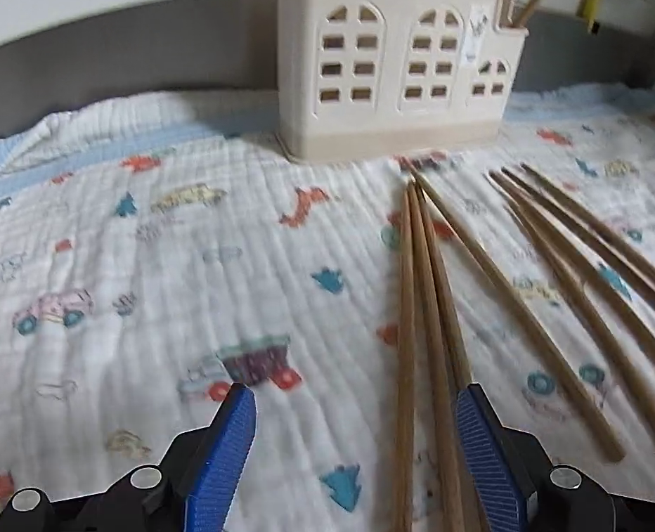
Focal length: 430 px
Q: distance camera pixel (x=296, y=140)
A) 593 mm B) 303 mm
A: B
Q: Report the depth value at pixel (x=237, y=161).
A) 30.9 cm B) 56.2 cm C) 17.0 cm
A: A
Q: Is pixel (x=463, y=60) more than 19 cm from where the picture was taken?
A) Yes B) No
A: A
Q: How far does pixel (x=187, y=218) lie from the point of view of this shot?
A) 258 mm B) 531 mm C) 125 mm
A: A
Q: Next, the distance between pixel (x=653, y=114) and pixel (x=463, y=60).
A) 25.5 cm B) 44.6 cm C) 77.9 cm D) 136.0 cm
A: B
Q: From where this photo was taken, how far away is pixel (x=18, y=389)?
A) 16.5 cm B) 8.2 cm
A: A
